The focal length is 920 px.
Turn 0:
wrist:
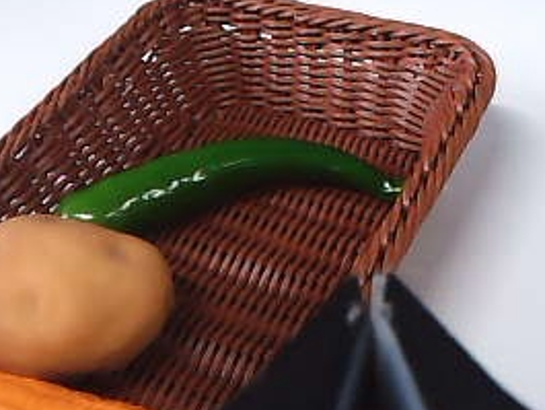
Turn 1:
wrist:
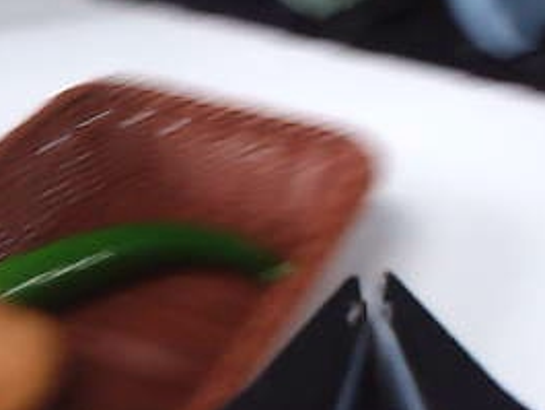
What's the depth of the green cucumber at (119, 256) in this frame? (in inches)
18.2
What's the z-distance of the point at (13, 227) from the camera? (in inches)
19.4
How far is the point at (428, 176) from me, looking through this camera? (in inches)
21.9
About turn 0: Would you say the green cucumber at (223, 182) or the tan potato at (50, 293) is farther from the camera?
green cucumber
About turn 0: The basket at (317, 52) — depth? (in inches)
18.6
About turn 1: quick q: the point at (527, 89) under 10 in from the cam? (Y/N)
N
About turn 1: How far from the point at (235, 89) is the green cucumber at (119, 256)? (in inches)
8.4
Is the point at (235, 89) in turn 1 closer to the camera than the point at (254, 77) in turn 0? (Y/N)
N
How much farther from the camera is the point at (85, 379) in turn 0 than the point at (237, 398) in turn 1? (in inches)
11.4
